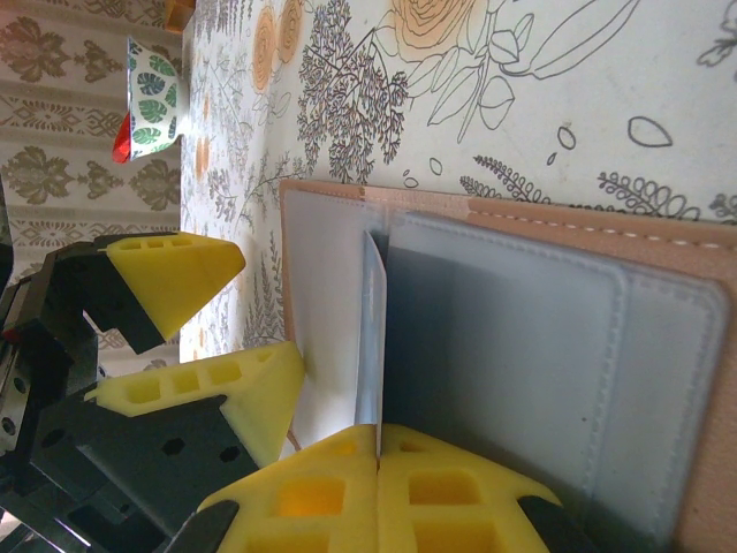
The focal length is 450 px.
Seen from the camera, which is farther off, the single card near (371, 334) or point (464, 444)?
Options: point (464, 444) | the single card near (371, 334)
the single card near (371, 334)
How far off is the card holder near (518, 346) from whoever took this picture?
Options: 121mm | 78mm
78mm
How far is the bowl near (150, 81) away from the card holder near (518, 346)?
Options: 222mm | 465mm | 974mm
465mm
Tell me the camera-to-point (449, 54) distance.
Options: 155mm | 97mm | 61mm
97mm
